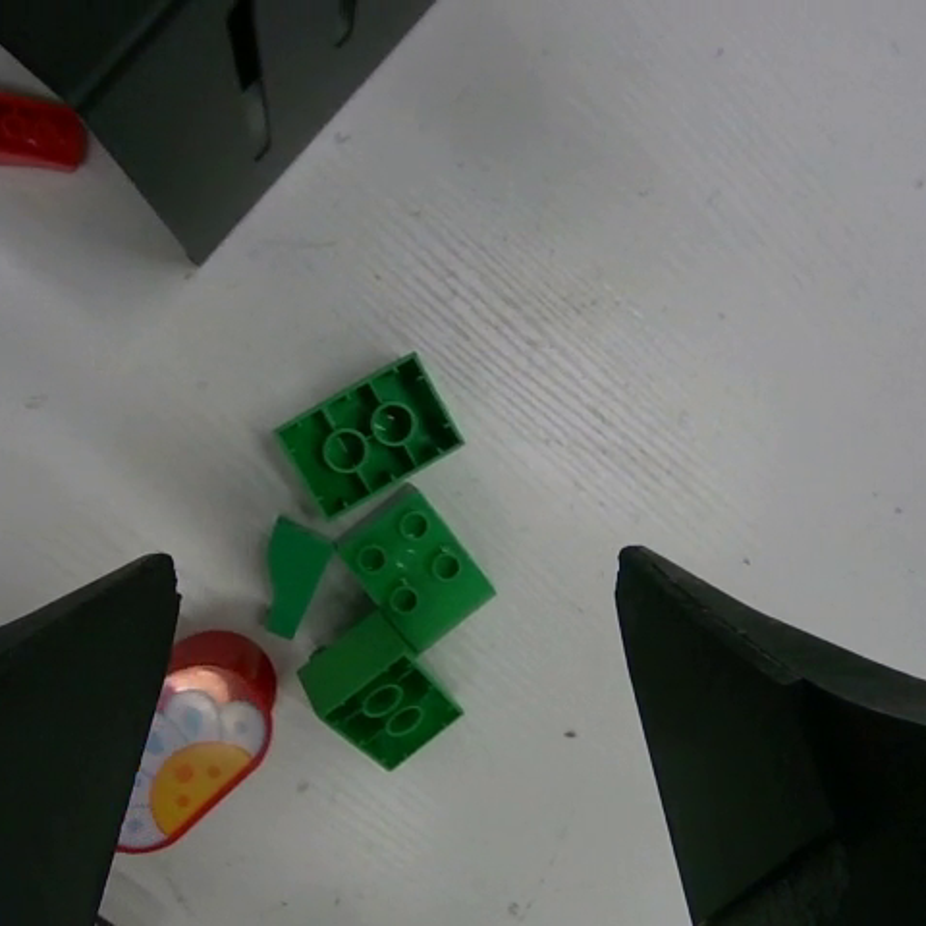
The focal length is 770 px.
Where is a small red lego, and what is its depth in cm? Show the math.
Pixel: (8, 130)
Opposite edges: (11, 165), (21, 96)
Size in the image = √((21 − 11)² + (165 − 96)²) = 70 px
Actual size ≈ 1.9 cm
Depth = focal length × actual size ÷ size in the image = 770 × 1.9 ÷ 70 = 20.9 cm
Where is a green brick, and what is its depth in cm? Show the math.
Pixel: (386, 425)
Opposite edges: (299, 476), (438, 399)
Size in the image = √((438 − 299)² + (476 − 399)²) = 159 px
Actual size ≈ 4.7 cm
Depth = focal length × actual size ÷ size in the image = 770 × 4.7 ÷ 159 = 22.8 cm
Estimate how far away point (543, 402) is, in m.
0.253
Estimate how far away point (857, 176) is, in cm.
26.4
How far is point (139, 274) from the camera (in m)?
0.230
